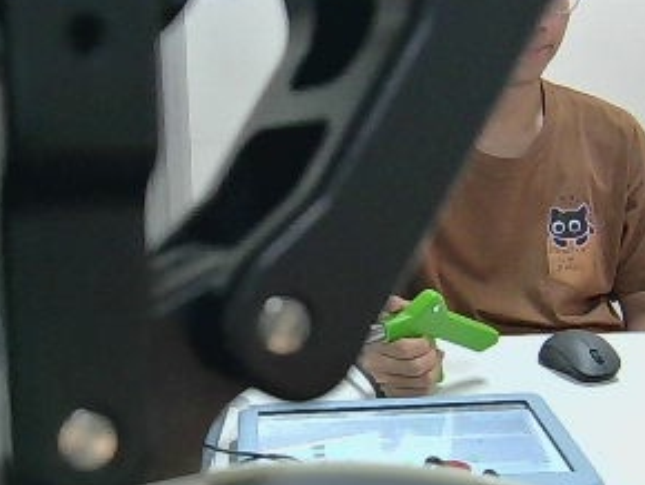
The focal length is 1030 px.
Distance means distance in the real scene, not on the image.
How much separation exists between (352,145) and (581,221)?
1.476 meters

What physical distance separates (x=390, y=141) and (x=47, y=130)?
0.034 meters

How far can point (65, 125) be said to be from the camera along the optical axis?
3.54 inches

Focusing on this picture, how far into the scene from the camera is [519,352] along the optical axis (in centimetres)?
125.7

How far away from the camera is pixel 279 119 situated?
11.4cm

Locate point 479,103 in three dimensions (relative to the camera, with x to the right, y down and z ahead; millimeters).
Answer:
(16, -14, 107)

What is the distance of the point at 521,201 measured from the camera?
4.993 ft

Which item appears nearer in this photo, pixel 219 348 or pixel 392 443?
pixel 219 348

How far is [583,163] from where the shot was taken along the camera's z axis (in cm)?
154.3

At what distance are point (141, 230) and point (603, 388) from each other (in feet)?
3.611

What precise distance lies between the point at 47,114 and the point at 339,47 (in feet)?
0.119

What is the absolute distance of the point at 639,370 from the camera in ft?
3.910

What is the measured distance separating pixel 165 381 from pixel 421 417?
35.45 inches

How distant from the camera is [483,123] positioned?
0.108 m

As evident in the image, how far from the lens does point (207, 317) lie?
103 millimetres

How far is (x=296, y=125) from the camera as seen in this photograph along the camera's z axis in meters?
0.111

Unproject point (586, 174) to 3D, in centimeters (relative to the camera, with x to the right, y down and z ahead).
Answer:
(38.0, -9.6, 154.0)

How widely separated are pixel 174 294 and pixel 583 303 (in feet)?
4.917

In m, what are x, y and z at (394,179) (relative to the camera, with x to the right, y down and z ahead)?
(0.007, -0.006, 0.105)

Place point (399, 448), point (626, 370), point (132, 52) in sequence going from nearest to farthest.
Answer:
point (132, 52)
point (399, 448)
point (626, 370)

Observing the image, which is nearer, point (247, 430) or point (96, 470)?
point (96, 470)

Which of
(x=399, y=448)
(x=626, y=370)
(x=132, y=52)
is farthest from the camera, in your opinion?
(x=626, y=370)

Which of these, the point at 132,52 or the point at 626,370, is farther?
the point at 626,370
